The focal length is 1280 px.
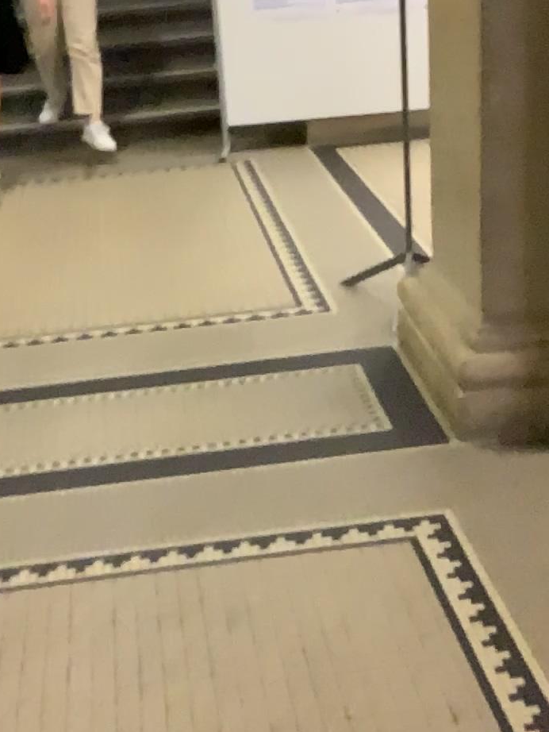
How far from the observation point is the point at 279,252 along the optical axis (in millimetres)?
4777

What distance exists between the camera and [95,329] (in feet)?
13.6

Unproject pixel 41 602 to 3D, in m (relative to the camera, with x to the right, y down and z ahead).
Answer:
(-0.48, 0.49, 2.63)

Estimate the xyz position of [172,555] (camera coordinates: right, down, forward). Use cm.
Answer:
(-22, 41, 280)

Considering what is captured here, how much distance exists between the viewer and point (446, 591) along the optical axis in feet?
8.46

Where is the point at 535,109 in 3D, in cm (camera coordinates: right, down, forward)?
(61, -61, 302)

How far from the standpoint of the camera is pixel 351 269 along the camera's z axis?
179 inches

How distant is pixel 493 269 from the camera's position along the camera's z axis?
3179mm

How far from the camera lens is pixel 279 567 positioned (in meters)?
2.72

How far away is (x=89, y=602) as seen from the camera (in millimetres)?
2624

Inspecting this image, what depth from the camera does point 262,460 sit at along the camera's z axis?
10.6 ft

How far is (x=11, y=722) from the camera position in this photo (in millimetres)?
2263
